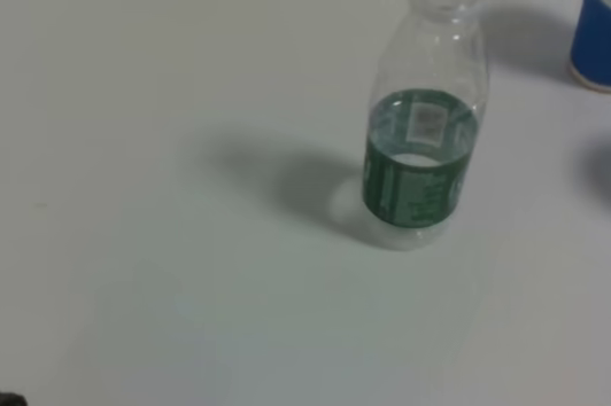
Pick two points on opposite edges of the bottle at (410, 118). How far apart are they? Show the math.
Physical size ≈ 5.6 cm
Endpoints: (370, 111), (478, 132)
Apparent size = sqrt((478 - 370)^2 + (132 - 111)^2) = 110 px
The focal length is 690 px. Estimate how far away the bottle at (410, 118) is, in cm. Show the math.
Depth = focal length * physical size / apparent size = 690 * 5.6 / 110 = 35.1 cm
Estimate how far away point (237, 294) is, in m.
0.400
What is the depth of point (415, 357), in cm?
37.5
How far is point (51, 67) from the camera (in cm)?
52.5
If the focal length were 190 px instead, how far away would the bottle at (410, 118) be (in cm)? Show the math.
Depth = focal length * physical size / apparent size = 190 * 5.6 / 110 = 9.7 cm
